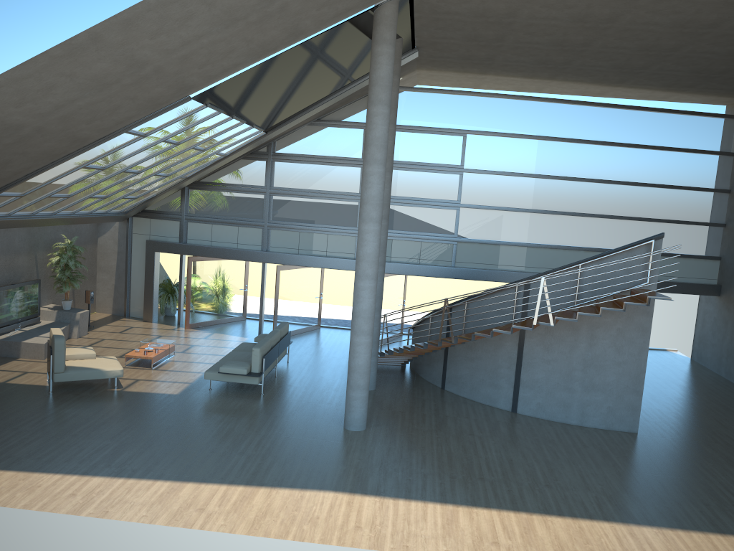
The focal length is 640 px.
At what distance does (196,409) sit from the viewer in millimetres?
11046

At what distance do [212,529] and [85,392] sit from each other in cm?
552

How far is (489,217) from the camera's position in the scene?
1643 cm

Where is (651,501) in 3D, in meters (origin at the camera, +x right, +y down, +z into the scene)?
(3.93, 3.11, 8.78)

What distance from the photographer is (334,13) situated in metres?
9.41

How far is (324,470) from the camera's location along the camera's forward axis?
898cm

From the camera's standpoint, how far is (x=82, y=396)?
37.0 feet

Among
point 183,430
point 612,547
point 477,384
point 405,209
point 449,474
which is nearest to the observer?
point 612,547

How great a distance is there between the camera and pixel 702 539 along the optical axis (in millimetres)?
7822

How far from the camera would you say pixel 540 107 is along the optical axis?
16.2 meters

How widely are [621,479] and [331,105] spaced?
10503mm

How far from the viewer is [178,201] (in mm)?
17393

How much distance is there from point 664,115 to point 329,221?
912 centimetres

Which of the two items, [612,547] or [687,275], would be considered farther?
[687,275]

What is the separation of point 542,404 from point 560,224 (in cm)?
626

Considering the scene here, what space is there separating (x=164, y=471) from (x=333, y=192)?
9449mm

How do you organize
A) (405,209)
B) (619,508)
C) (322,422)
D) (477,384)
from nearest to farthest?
1. (619,508)
2. (322,422)
3. (477,384)
4. (405,209)

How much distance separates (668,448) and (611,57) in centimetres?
781

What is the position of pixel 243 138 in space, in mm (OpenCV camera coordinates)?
(-2847, -3161, 14636)

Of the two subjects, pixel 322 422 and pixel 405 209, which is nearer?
pixel 322 422

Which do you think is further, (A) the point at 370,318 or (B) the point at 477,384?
(B) the point at 477,384

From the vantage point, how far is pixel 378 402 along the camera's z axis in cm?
1215

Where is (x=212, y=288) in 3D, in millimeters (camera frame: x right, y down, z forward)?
(-4316, 371, 17760)
